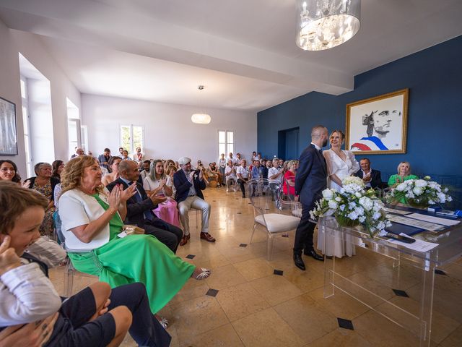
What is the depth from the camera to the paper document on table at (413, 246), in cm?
136.4
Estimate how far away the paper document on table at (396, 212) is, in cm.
211.5
